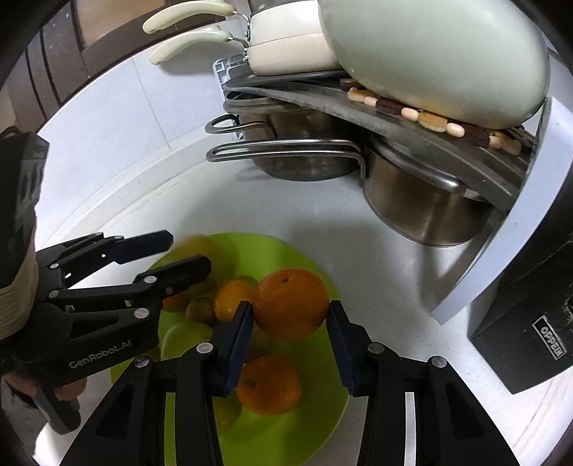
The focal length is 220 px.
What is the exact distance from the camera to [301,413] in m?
0.11

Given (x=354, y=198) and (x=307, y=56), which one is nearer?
(x=307, y=56)

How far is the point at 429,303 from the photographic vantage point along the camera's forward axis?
0.15m

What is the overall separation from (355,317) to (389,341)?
34 millimetres

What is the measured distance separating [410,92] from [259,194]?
0.716 ft

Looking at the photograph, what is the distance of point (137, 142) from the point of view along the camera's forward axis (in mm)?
283

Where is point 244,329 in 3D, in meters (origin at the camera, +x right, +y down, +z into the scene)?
(-0.021, 0.039, 0.097)

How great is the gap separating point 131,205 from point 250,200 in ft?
0.84

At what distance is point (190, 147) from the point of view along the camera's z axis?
0.33 metres

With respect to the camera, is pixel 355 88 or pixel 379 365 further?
pixel 355 88

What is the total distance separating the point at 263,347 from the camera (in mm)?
148

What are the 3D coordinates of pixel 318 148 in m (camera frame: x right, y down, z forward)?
(0.028, -0.095, 0.198)

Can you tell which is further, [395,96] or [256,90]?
[256,90]

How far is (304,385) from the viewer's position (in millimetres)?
125

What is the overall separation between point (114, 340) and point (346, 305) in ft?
0.52

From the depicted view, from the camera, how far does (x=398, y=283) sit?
171 mm

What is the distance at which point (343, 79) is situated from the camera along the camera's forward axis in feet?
0.46

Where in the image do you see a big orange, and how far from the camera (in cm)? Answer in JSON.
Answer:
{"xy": [290, 303], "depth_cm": 10.3}
